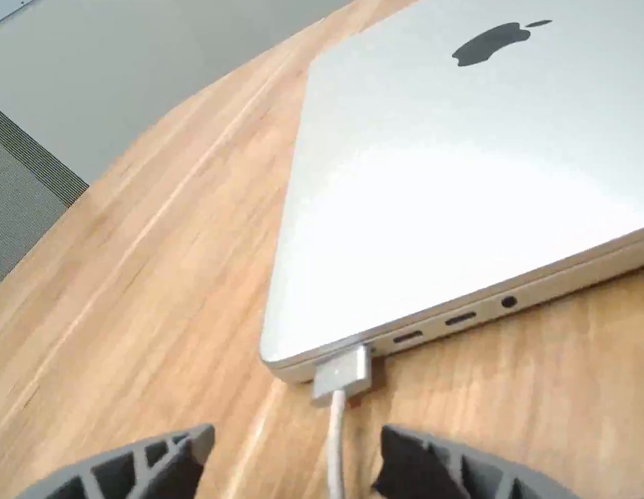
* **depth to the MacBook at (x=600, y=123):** 6 inches
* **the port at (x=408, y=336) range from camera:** 5 inches
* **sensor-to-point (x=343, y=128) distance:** 10 inches
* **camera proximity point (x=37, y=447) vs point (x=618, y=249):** point (x=618, y=249)
